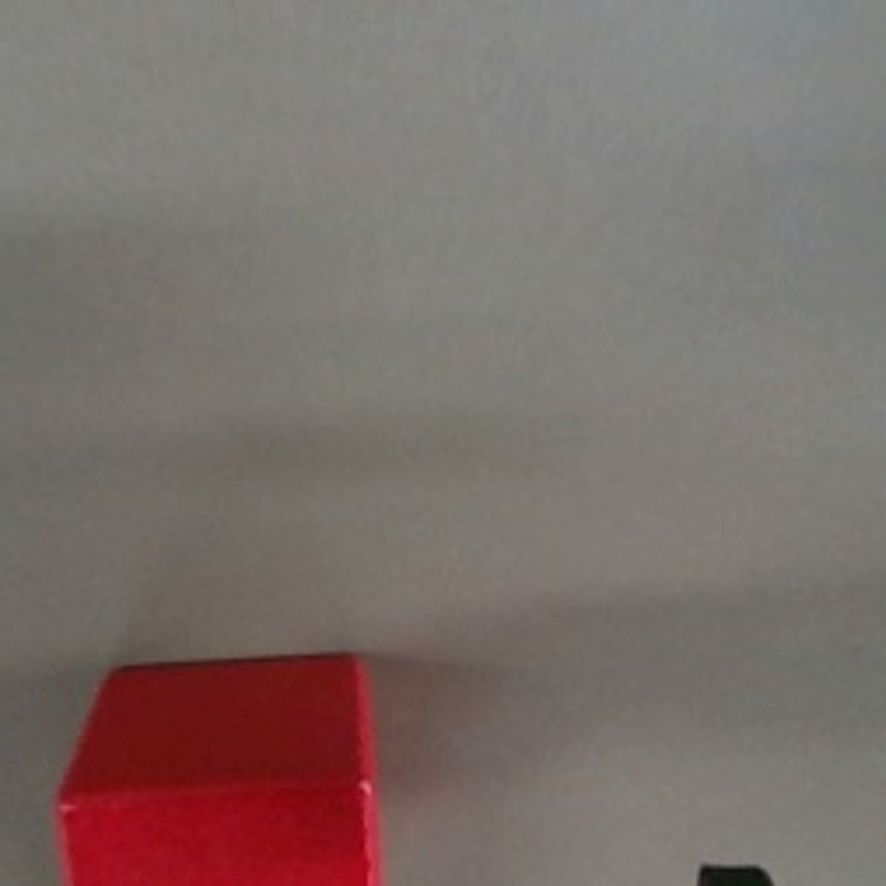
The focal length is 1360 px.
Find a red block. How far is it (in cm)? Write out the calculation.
Location: (218, 793)
Endpoints: (63, 871), (374, 852)
Size in the image = sqrt((374 - 63)^2 + (871 - 852)^2) = 312 px
Physical size ≈ 4.8 cm
Depth = focal length * physical size / size in the image = 1360 * 4.8 / 312 = 20.9 cm
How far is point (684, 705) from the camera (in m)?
0.255
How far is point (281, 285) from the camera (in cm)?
23.6
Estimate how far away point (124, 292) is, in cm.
23.4
